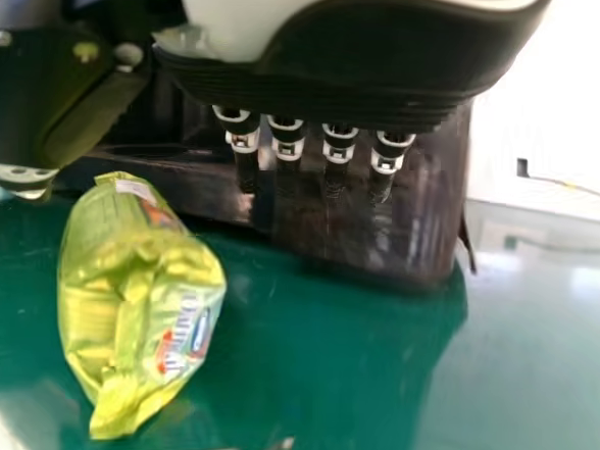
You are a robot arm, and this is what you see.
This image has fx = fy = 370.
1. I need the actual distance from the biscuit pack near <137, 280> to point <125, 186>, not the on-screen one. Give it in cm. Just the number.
8.5
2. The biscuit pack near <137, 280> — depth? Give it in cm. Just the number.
10.0
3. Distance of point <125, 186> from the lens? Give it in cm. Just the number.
16.8
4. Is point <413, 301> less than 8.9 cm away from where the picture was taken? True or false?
false
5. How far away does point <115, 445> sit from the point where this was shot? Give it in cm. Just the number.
9.1
